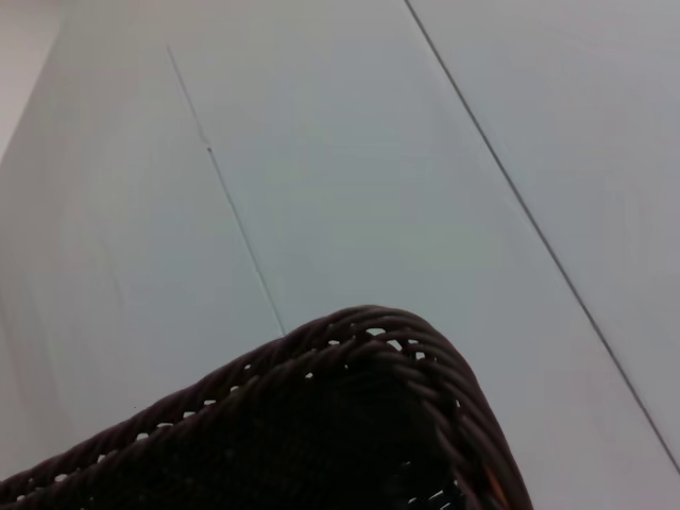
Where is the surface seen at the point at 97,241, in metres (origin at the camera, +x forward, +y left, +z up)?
(1.021, 0.394, 0.023)

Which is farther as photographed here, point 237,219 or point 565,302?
point 237,219

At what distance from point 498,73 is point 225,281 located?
41.9cm

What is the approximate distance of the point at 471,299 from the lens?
609 mm

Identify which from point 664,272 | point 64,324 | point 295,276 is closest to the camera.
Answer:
point 664,272

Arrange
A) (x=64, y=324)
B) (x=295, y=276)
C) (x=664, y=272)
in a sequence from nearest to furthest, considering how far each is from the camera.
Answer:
(x=664, y=272)
(x=295, y=276)
(x=64, y=324)

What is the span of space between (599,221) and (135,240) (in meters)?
0.67

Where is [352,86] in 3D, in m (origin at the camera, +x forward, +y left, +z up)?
(0.729, -0.006, 0.192)

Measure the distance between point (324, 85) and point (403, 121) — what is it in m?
0.13

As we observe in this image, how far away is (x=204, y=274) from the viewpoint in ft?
2.79

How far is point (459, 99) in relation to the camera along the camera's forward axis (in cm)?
64.0

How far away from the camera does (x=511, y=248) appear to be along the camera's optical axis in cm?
58.1

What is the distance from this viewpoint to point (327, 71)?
29.69 inches

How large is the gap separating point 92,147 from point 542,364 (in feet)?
2.69

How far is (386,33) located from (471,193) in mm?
219

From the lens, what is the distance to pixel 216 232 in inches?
33.14

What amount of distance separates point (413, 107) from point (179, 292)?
0.42 metres

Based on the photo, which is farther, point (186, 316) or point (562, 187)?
point (186, 316)

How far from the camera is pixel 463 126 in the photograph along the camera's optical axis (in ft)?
2.08

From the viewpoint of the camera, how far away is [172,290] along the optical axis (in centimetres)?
88.9

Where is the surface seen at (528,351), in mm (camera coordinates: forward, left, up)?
(561, -157, -82)

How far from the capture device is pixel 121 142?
3.305 feet
